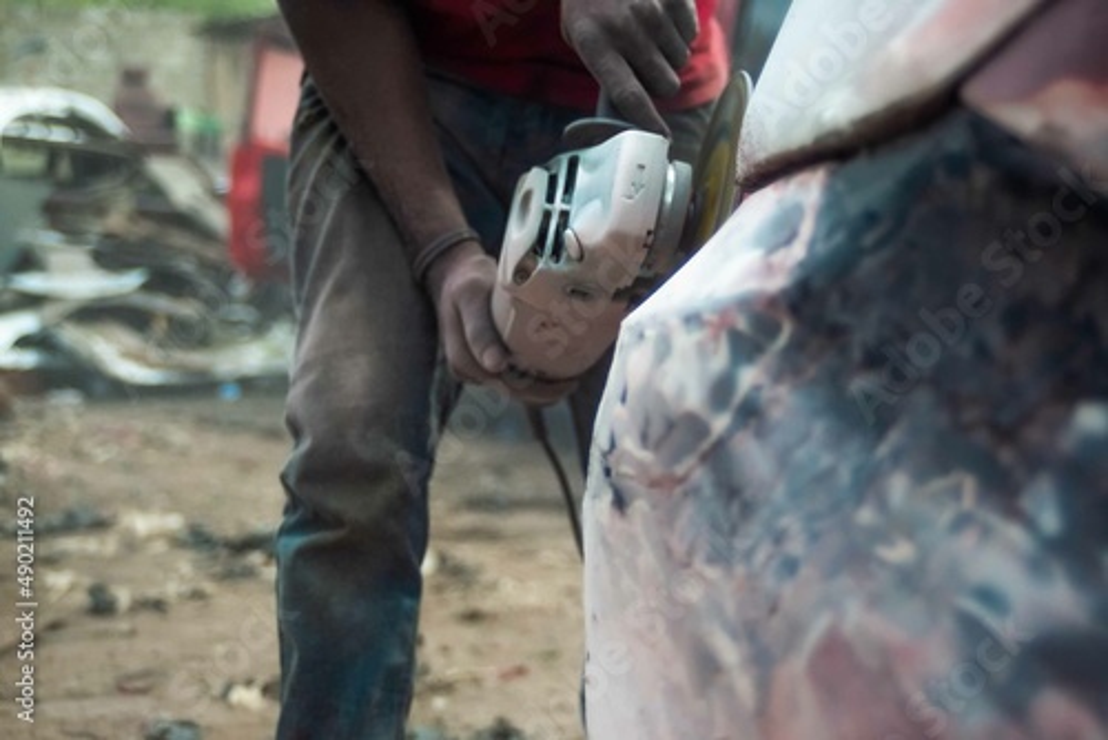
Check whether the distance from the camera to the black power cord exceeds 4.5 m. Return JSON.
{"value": false}

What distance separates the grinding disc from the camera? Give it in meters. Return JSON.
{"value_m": 1.51}

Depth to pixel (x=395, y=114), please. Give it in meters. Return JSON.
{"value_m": 1.74}

